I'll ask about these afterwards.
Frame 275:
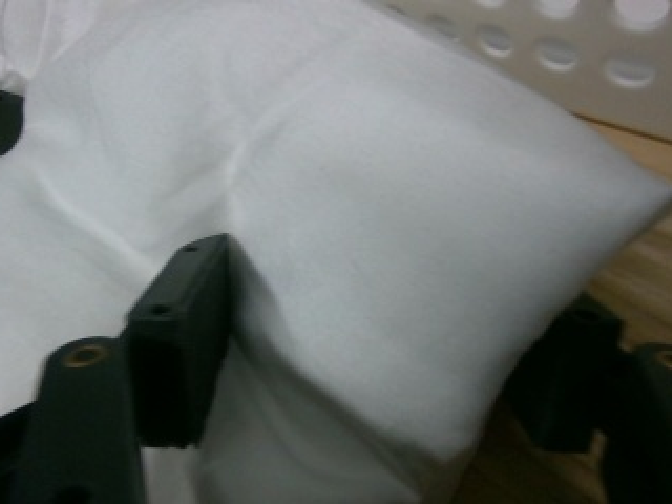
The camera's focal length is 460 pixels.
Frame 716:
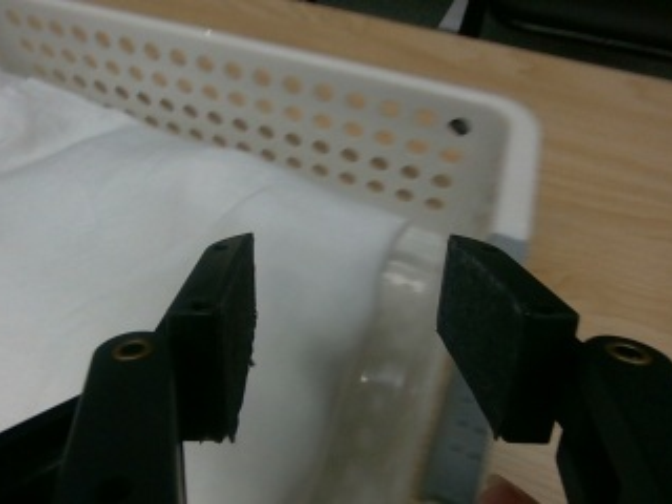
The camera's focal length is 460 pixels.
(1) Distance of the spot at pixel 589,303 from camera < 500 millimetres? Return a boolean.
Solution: True
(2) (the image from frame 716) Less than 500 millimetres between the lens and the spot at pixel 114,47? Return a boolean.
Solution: True
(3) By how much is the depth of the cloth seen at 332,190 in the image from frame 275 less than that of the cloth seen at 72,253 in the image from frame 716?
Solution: 68 millimetres.
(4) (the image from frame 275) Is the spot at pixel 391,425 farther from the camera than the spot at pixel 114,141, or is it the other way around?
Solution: The spot at pixel 114,141.
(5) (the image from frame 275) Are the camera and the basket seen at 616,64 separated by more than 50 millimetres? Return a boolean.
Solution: True
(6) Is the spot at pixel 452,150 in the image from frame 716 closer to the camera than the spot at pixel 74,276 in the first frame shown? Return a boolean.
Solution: False
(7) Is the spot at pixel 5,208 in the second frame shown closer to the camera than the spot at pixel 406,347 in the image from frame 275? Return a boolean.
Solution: False
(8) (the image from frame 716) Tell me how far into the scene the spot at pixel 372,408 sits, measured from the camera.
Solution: 192 millimetres.
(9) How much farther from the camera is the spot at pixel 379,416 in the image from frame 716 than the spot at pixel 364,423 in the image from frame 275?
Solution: 110 millimetres.
